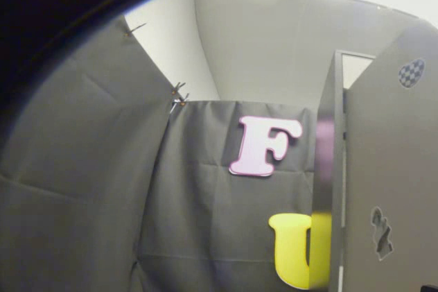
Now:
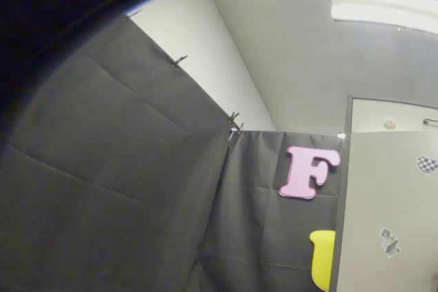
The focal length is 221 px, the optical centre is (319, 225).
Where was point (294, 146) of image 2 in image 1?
[247, 116]
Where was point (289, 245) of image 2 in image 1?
[244, 234]
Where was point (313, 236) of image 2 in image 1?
[273, 221]
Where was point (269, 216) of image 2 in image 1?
[218, 199]
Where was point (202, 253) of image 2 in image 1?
[142, 252]
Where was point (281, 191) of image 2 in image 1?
[232, 169]
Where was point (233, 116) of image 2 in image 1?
[177, 87]
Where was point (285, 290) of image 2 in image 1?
[246, 290]
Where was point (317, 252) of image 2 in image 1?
[279, 241]
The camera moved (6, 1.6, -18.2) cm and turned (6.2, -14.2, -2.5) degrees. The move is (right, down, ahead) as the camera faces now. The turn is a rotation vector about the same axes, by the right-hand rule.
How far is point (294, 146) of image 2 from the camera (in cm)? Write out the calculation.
Same point in image 1: (247, 116)
Lens distortion: too large to triangulate
Depth ≈ 119.5 cm
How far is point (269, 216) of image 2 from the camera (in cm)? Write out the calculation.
Same point in image 1: (218, 199)
Lens distortion: too large to triangulate
Depth ≈ 105.6 cm
